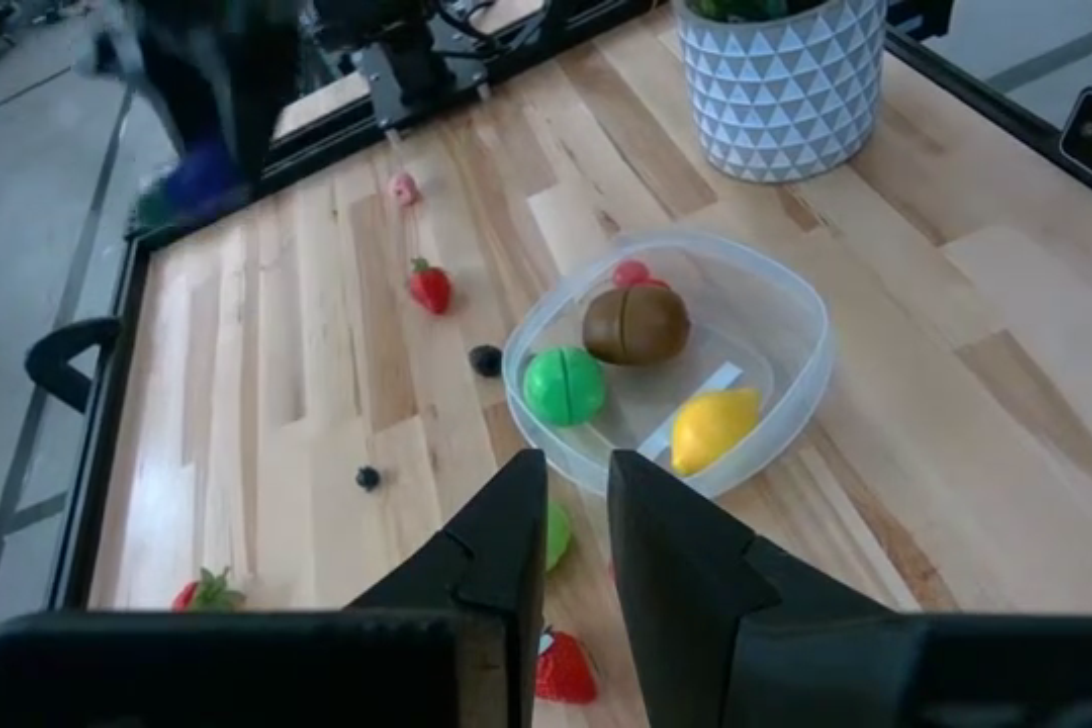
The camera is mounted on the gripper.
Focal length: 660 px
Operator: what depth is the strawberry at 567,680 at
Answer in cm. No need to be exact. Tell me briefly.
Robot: Close to 31 centimeters.
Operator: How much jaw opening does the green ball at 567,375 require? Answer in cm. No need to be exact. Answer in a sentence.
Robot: It's about 5 centimeters across.
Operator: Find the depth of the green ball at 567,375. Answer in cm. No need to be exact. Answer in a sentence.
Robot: The green ball at 567,375 sits about 37 centimeters away.
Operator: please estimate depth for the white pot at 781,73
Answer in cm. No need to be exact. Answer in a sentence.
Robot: The camera is 41 centimeters from the white pot at 781,73.
